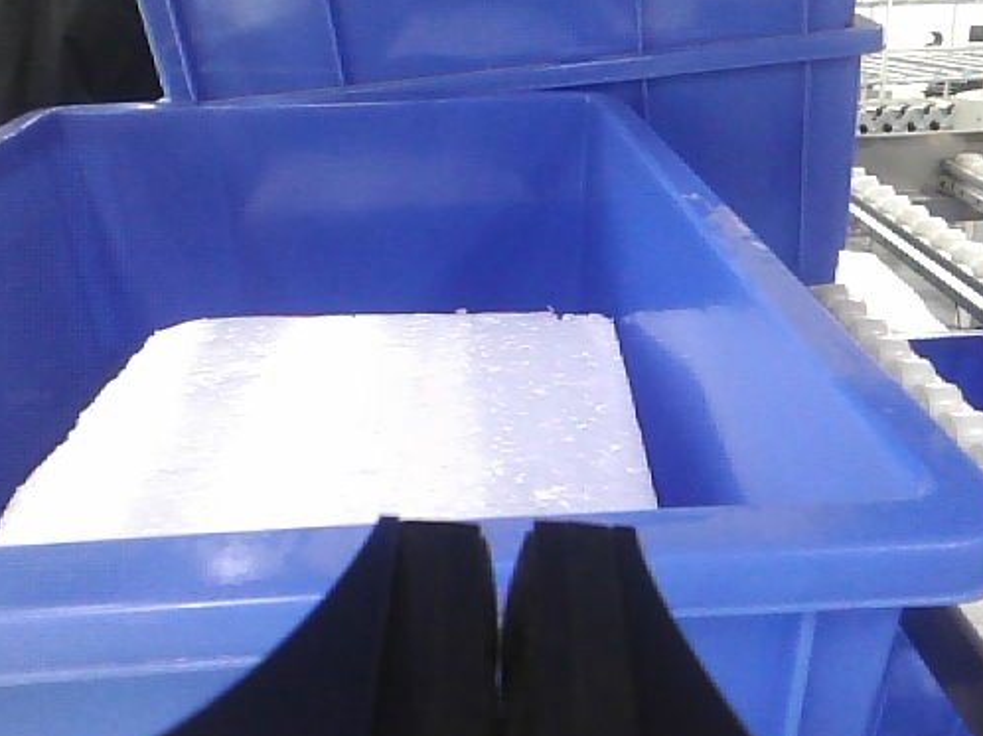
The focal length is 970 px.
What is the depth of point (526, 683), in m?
0.088
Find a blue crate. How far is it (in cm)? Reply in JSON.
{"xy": [820, 512], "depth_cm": 19.0}
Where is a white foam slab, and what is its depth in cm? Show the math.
Pixel: (253, 423)
Endpoints: (70, 434), (631, 403)
Size in the image = √((631 - 70)² + (434 - 403)²) = 562 px
Physical size ≈ 24.7 cm
Distance from the camera = focal length × physical size / size in the image = 970 × 24.7 / 562 = 42.6 cm
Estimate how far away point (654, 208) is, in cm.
43.9
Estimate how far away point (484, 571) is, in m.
0.107
